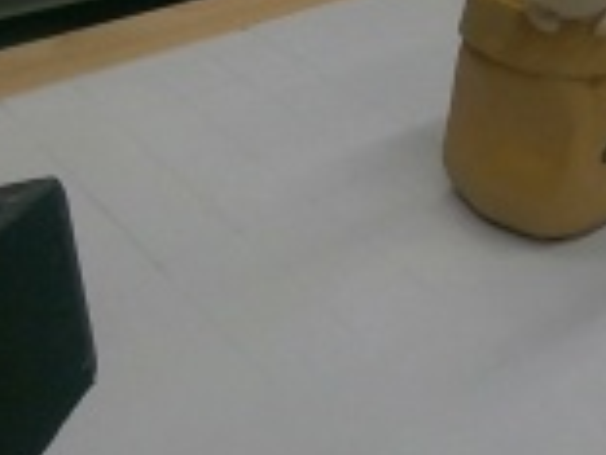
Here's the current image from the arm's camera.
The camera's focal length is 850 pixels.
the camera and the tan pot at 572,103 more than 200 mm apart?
yes

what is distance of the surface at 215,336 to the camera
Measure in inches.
approximately 10.1 in

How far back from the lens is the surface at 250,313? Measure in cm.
approximately 26.4 cm

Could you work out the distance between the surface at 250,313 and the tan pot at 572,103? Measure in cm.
approximately 11.7 cm

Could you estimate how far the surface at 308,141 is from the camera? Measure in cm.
approximately 34.6 cm

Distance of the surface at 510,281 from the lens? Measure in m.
approximately 0.264 m

